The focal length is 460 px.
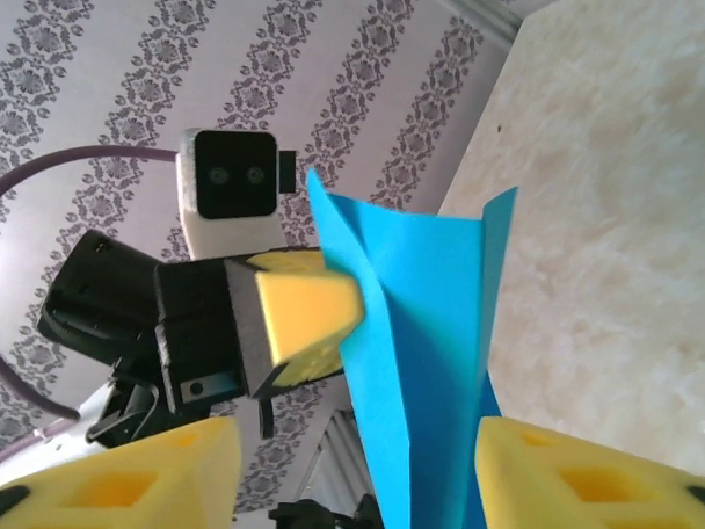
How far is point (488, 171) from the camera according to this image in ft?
2.15

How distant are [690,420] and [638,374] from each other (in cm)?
4.9

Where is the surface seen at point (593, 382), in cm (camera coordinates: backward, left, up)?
(-37.6, -20.1, -9.8)

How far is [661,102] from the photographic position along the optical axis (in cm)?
42.7

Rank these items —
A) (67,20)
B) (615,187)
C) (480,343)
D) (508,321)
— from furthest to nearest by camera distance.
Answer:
(67,20), (508,321), (615,187), (480,343)

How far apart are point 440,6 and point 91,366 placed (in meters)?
0.78

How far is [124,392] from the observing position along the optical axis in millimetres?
301

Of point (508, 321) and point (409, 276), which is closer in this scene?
point (409, 276)

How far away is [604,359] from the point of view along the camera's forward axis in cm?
37.6

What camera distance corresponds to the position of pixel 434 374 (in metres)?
0.11

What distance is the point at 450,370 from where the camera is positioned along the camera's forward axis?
0.360 feet

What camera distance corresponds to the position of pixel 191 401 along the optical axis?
18.8cm

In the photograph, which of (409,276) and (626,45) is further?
(626,45)

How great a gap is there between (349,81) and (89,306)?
1.908 feet

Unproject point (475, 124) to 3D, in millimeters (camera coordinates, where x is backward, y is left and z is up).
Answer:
(-785, -213, 241)

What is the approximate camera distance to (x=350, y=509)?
62.4cm

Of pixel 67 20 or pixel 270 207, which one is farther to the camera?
pixel 67 20

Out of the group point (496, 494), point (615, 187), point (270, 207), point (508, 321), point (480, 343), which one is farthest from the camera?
point (508, 321)

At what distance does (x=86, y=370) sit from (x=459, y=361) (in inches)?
27.80

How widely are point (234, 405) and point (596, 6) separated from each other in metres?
0.77

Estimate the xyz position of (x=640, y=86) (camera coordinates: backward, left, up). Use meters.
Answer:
(-0.458, -0.294, 0.182)

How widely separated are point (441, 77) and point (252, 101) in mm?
314

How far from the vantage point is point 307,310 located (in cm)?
13.4
